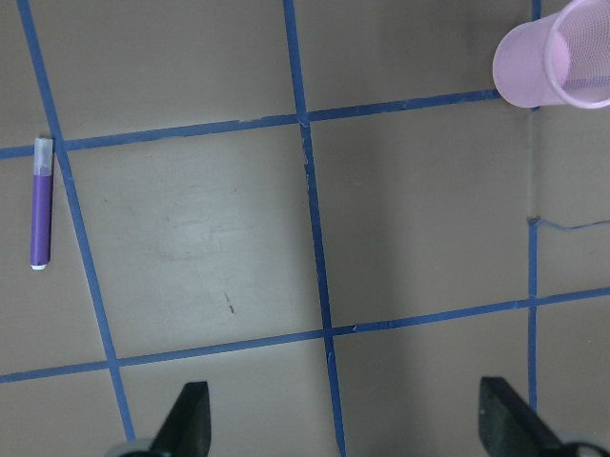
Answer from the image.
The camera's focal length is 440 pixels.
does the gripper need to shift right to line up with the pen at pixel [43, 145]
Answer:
no
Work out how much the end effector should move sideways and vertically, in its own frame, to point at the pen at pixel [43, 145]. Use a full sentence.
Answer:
To line the gripper up with the pen at pixel [43, 145] in its own frame, it should move 0.269 metres to the left and 0.109 metres up.
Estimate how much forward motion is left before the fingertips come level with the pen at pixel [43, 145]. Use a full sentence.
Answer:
The forward offset of the pen at pixel [43, 145] from the gripper's fingertips along the approach axis is 0.276 metres.
